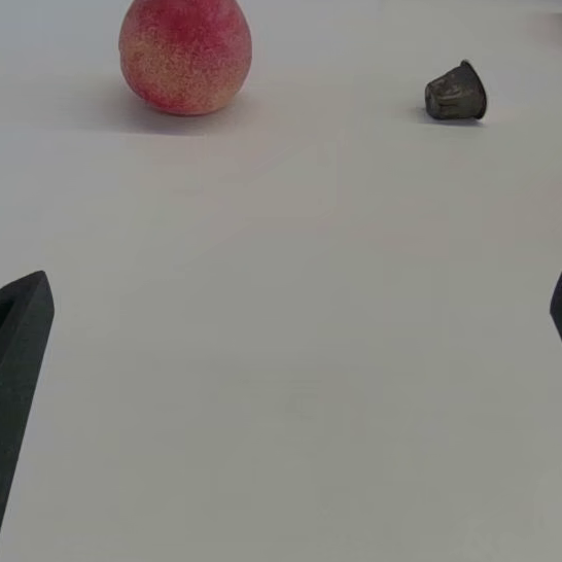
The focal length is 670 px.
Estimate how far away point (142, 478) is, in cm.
20.6
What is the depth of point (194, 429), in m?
0.22
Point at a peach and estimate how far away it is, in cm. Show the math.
Position in the image: (184, 36)
Endpoints: (119, 38), (250, 38)
Size in the image = 250 - 119 = 131 px
Actual size: about 7.1 cm
Depth = focal length * actual size / size in the image = 670 * 7.1 / 131 = 36.3 cm
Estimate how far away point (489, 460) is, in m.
0.21
